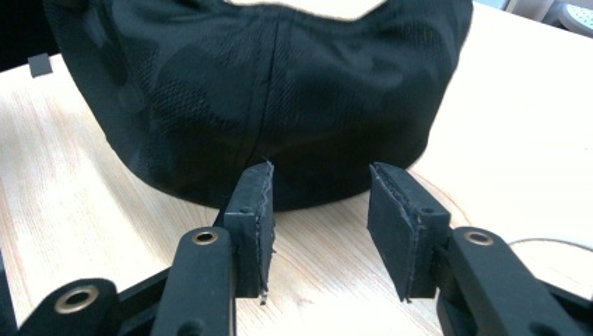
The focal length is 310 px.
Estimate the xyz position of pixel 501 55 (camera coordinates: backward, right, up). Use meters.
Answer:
(-0.345, 0.235, 0.129)

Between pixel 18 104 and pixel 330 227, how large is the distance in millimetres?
332

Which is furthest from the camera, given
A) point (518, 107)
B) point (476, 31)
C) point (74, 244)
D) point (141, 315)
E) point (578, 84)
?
point (476, 31)

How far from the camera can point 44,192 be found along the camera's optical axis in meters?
0.23

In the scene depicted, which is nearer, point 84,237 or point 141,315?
point 141,315

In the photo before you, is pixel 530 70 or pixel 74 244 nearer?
pixel 74 244

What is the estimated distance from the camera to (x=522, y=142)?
0.842 feet

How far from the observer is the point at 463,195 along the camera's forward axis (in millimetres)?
223

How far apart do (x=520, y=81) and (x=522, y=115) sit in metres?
0.06

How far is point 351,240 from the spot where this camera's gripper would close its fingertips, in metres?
0.10

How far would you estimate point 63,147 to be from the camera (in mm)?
262

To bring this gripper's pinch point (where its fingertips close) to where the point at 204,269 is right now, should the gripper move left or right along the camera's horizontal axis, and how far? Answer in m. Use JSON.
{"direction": "left", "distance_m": 0.027}

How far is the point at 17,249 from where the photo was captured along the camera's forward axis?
7.93 inches

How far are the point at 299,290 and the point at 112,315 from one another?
0.14m

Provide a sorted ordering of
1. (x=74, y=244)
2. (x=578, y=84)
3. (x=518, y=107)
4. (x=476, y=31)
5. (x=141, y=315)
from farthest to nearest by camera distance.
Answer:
(x=476, y=31) → (x=578, y=84) → (x=518, y=107) → (x=74, y=244) → (x=141, y=315)

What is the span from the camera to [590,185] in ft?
0.74

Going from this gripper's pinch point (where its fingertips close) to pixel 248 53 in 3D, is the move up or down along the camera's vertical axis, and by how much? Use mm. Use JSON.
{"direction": "up", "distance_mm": 52}

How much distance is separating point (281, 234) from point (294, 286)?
3.6 centimetres

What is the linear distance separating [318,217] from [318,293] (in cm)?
5.2

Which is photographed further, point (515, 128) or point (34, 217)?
point (515, 128)

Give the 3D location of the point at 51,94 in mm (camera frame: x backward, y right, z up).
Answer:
(-313, -254, 76)

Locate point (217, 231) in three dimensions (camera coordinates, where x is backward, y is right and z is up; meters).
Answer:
(-0.072, -0.018, -0.015)

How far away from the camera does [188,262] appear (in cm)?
6.2

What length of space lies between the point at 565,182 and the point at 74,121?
0.42 metres

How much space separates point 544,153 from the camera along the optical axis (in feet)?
0.81

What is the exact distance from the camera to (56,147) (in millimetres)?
262

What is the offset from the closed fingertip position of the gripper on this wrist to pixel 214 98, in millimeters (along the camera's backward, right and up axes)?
(-11, -42, 34)
